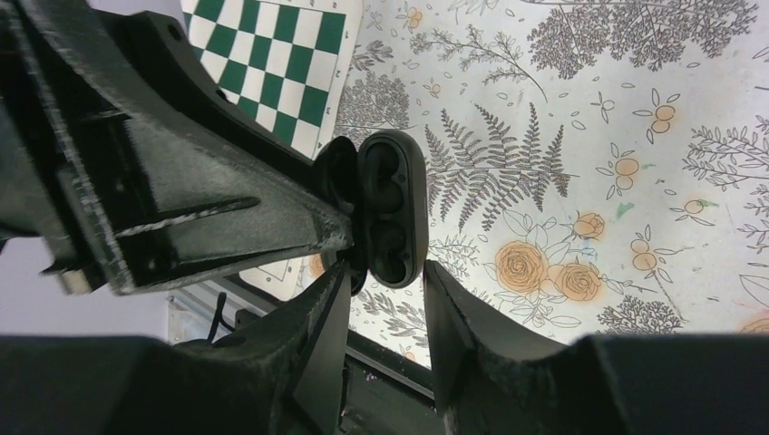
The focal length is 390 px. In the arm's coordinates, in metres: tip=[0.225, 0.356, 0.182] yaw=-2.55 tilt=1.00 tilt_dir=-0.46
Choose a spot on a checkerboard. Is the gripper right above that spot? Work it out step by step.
Checkerboard: at (273, 47)
Going straight down, the gripper lands at: (408, 265)
Offset right in the image: about -0.291 m
Offset up in the image: about 0.203 m
Image right, in the arm's axes = (cos(yaw), sin(yaw)) = (cos(-2.55), sin(-2.55)) = (-0.830, -0.558)
Image up, in the arm's axes = (-sin(yaw), cos(yaw)) = (0.558, -0.830)
Move = offset right * image right + offset up * image up = -0.291 * (-0.830, -0.558) + 0.203 * (0.558, -0.830) = (0.355, -0.006) m
Goal = tip + move = (0.225, 0.356) + (0.355, -0.006) = (0.580, 0.350) m
Length of the move = sqrt(0.355^2 + (-0.006)^2) = 0.355 m
Lined up (within 0.02 m)? 0.355 >= 0.02, so no
